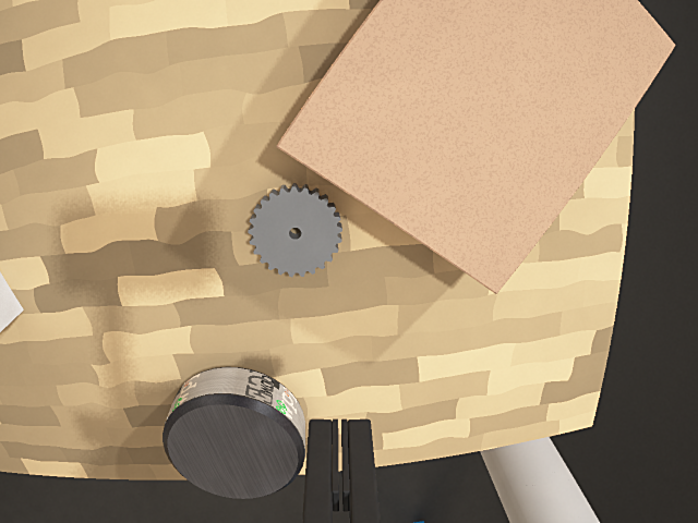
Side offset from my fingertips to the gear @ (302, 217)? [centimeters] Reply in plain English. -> The TCP must translate sideways to align with the gear @ (302, 217), by 1.7 cm left.
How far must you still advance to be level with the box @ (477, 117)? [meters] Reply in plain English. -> Looking down the gripper's axis, the fingertips are behind the box @ (477, 117) by 0.075 m.
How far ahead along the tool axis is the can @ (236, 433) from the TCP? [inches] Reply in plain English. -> To be level with the can @ (236, 433), the gripper must still advance 3.0 in.
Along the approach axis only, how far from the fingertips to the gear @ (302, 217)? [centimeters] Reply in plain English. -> The gripper's remaining advance to be level with the gear @ (302, 217) is 10.3 cm.
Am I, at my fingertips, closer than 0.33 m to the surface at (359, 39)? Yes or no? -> yes
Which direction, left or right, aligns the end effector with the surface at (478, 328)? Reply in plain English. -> The lateral correction needed for the surface at (478, 328) is to the right.
